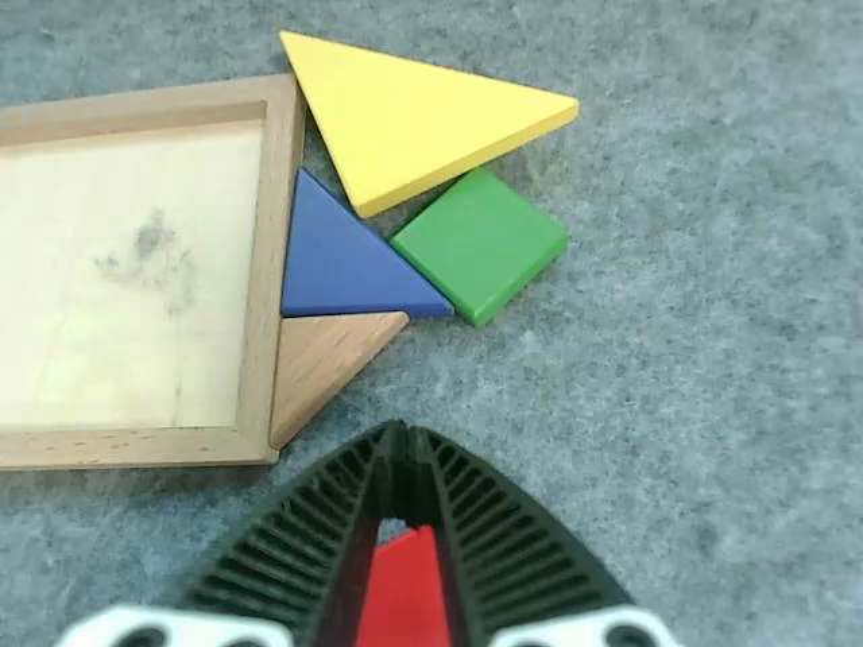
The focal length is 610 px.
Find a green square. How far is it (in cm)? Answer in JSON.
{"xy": [480, 241], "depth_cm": 16.3}
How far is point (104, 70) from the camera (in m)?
0.217
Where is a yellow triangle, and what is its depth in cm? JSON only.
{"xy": [413, 119], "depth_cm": 17.1}
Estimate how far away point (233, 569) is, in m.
0.085
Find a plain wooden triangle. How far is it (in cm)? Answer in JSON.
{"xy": [320, 365], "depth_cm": 15.8}
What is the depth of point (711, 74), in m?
0.183
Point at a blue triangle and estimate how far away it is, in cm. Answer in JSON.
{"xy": [335, 256], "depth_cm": 16.8}
